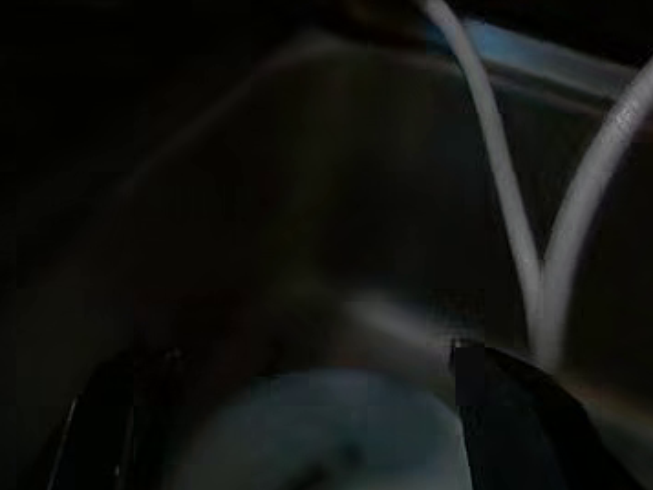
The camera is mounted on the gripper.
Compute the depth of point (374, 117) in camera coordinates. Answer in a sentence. Point (374, 117) appears at a camera distance of 0.425 meters.
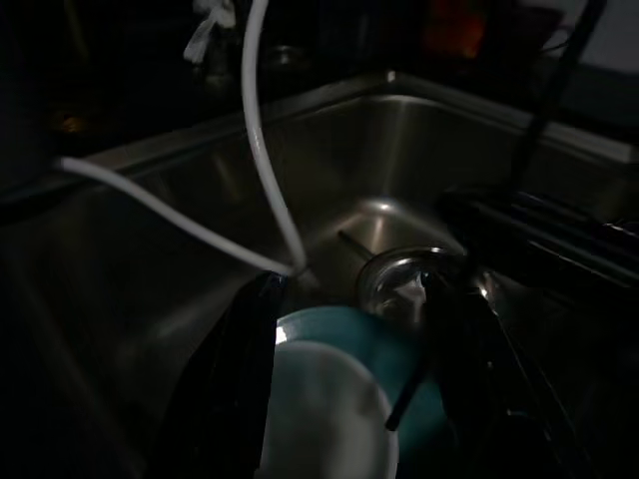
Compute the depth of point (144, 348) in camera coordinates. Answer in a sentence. Point (144, 348) appears at a camera distance of 0.393 meters.
